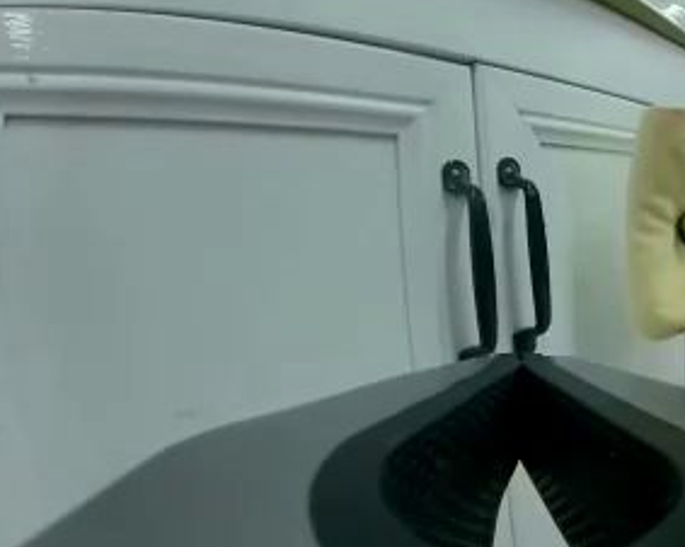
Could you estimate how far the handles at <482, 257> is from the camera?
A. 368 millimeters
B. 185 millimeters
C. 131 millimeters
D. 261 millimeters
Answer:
B
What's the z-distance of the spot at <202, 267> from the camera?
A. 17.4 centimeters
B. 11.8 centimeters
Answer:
A
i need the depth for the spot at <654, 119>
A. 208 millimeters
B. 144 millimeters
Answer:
B
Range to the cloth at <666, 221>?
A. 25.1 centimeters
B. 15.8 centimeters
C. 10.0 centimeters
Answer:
B
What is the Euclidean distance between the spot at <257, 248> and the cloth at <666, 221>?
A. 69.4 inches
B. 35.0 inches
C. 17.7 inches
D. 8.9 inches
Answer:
D
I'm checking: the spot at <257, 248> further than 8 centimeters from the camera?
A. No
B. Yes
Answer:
B
